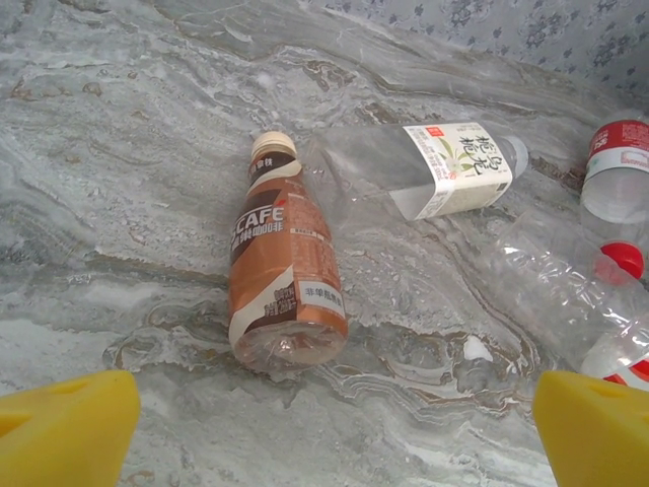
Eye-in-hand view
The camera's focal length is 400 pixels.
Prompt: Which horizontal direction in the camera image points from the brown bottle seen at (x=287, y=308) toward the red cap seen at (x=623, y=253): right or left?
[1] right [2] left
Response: 1

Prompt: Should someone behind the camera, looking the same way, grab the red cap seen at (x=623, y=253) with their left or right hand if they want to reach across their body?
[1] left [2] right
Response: 1

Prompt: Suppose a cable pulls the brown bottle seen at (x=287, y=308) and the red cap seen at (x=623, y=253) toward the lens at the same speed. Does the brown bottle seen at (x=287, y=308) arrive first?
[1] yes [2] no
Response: 1

